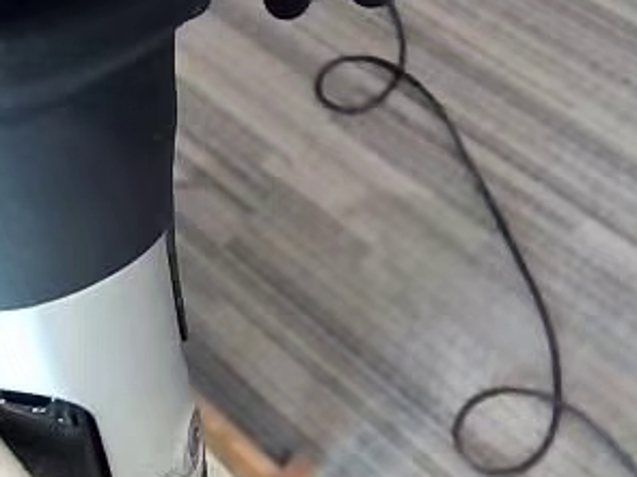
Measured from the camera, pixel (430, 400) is sixty-one centimetres away.
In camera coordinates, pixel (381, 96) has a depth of sixty-six centimetres.
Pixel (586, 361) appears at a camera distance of sixty-one centimetres.
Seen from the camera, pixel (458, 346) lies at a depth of sixty-two centimetres.
